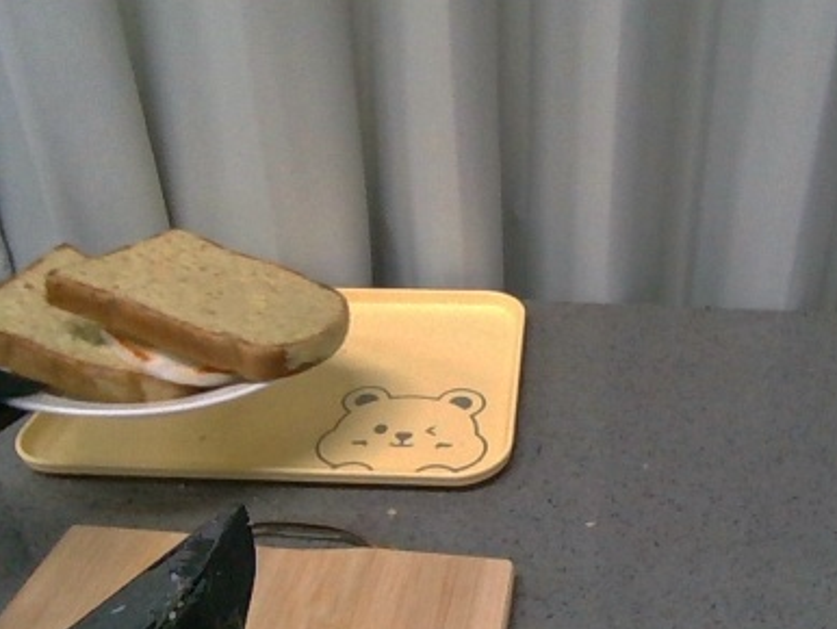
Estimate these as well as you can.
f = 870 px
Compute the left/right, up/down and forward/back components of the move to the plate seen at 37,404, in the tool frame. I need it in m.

left: 0.235, down: 0.161, forward: 0.256

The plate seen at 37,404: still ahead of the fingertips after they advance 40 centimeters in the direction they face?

No.

